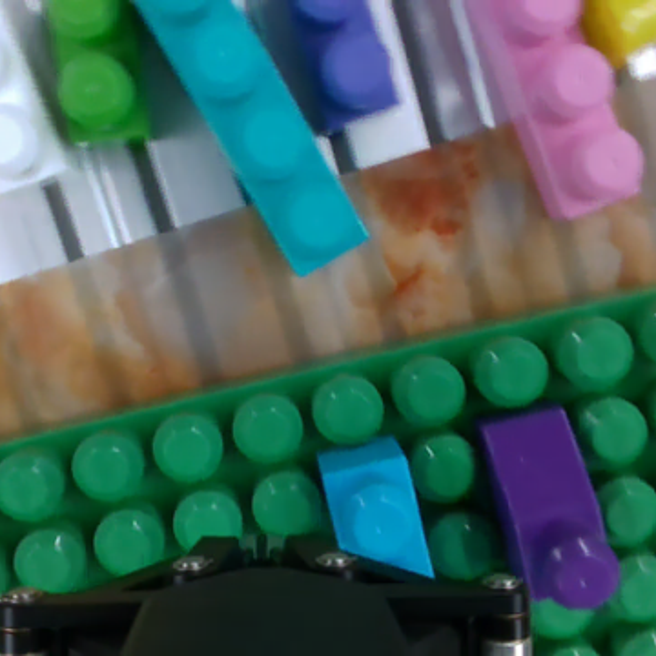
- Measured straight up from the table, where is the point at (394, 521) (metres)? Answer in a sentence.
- Measured up from the table, the point at (394, 521) is at 0.08m.
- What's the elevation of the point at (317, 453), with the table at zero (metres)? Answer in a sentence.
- Relative to the table, the height of the point at (317, 453) is 0.03m.
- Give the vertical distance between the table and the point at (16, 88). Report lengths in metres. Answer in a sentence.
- Measured up from the table, the point at (16, 88) is at 0.03m.
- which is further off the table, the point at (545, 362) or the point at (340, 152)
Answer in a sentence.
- The one that's higher is the point at (545, 362).
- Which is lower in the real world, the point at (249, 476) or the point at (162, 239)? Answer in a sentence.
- Of the point at (249, 476) and the point at (162, 239), the point at (162, 239) is lower.
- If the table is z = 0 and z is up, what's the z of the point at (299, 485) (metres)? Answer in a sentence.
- The point at (299, 485) is 0.04m above the table.
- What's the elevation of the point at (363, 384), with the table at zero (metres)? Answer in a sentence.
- Measured up from the table, the point at (363, 384) is at 0.04m.
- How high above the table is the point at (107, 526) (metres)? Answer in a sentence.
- The point at (107, 526) is 0.04m above the table.
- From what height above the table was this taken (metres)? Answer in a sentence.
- The camera is 0.35m above the table.
